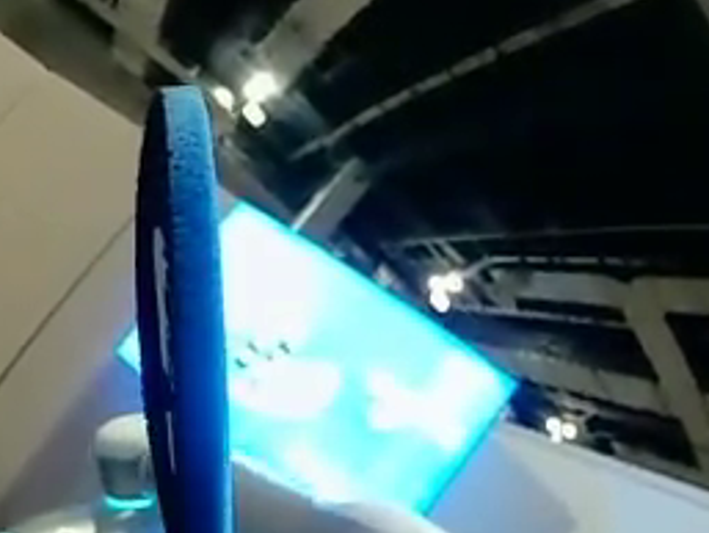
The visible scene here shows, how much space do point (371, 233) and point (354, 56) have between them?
2481 mm

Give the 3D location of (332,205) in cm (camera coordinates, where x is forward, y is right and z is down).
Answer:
(635.5, -22.7, -65.9)

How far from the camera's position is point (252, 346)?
1683mm

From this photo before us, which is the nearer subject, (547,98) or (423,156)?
(547,98)

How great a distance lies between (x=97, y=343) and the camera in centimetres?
192.4

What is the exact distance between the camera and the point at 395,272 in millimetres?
6999

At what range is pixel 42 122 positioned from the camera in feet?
6.81

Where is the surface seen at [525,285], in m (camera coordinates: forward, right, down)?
(6.062, 1.834, 0.157)

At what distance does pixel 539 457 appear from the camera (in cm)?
257.2

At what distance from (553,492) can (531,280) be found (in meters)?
3.75

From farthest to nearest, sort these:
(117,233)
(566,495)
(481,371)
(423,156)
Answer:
(423,156) > (566,495) > (117,233) > (481,371)

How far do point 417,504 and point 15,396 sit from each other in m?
1.45

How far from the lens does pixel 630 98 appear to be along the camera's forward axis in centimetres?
371.2

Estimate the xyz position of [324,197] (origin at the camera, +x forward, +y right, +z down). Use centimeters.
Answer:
(632.2, -31.3, -74.7)

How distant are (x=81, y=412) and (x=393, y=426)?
3.688 feet

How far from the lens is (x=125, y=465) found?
558 mm

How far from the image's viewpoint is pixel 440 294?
685.9 cm

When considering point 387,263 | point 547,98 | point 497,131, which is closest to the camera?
point 547,98

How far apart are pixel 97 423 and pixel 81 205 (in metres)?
0.83

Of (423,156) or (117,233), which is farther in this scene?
(423,156)

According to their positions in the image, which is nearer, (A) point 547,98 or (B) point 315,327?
(B) point 315,327

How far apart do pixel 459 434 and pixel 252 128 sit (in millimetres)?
5544

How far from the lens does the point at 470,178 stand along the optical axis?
18.073ft
